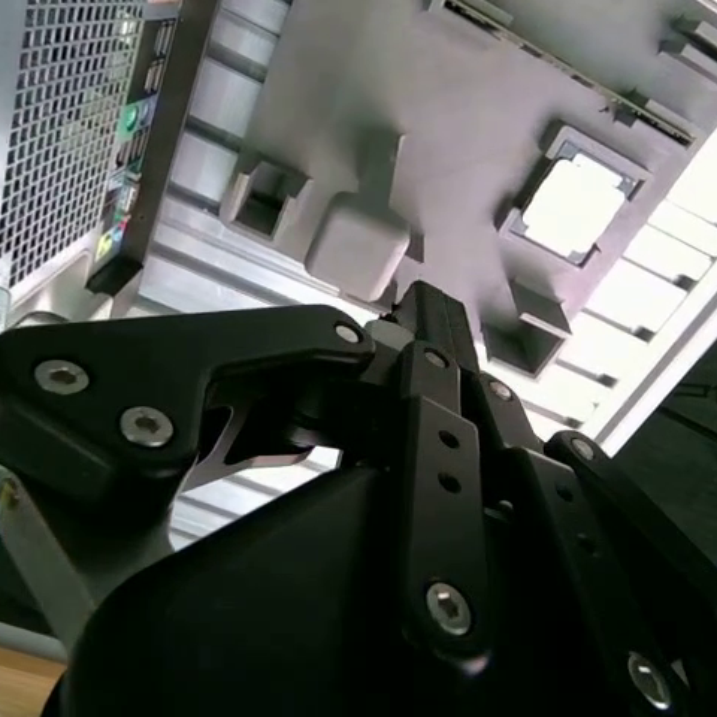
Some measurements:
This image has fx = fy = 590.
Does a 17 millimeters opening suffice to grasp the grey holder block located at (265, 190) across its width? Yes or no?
no

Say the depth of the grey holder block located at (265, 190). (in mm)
318 millimeters

